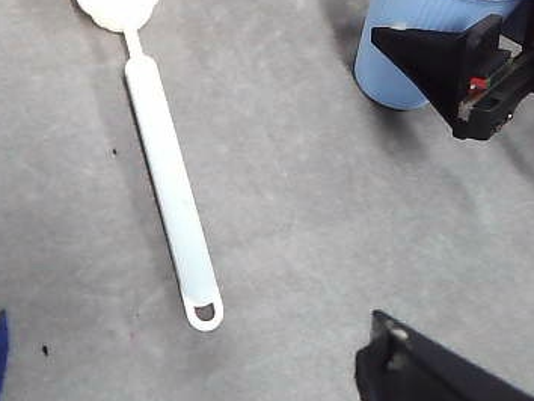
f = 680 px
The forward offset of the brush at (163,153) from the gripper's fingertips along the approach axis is 9.9 in.
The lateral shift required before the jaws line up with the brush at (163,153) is 0.5 in to the left.
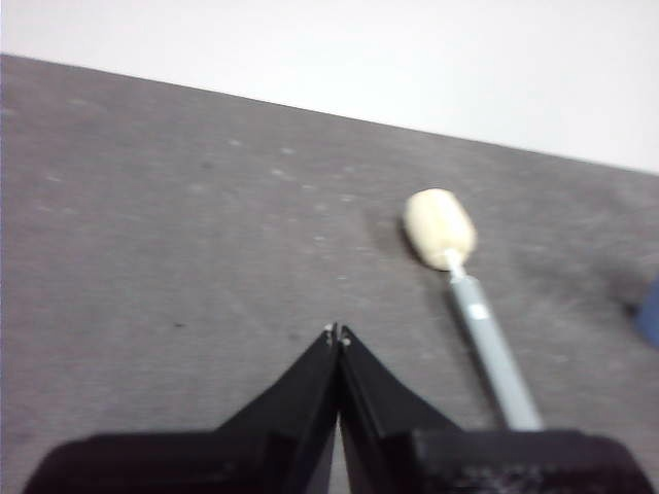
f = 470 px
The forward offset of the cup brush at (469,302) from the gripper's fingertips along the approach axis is 8.3 in.
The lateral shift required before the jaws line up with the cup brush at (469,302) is 4.0 in to the right.
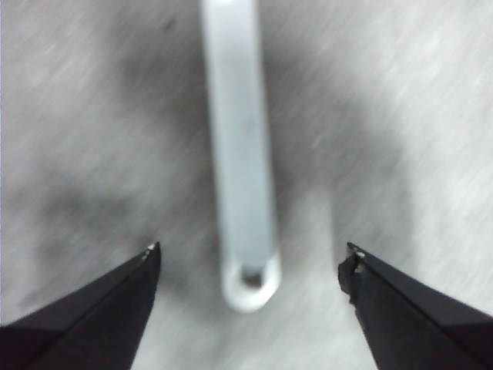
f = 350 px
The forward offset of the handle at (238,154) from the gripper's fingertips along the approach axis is 0.9 in.
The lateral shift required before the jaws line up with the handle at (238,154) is 0.2 in to the left.
